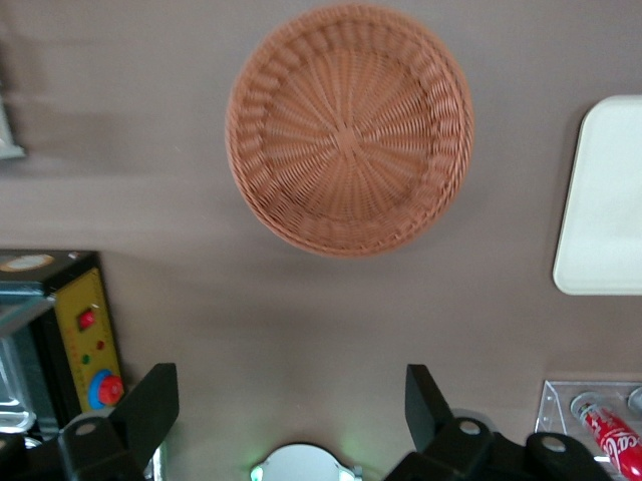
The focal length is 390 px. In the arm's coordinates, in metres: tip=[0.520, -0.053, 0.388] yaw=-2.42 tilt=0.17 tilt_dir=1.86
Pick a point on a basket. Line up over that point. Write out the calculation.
Basket: pixel (348, 125)
Spot straight below the gripper: (332, 195)
Gap right in the image ≈ 0.020 m
Gap up in the image ≈ 0.092 m
Image right, in the arm's axes = (cos(yaw), sin(yaw)) = (cos(-2.42), sin(-2.42)) = (-0.751, -0.661)
Image up, in the arm's axes = (-sin(yaw), cos(yaw)) = (0.661, -0.751)
Move = gap right * image right + gap up * image up = 0.020 * (-0.751, -0.661) + 0.092 * (0.661, -0.751) = (0.046, -0.082) m
Target = tip + move = (0.520, -0.053) + (0.046, -0.082) = (0.566, -0.135) m
Distance to move = sqrt(0.046^2 + (-0.082)^2) = 0.094 m
Lined up before the move (within 0.02 m)? 0.094 >= 0.02, so no
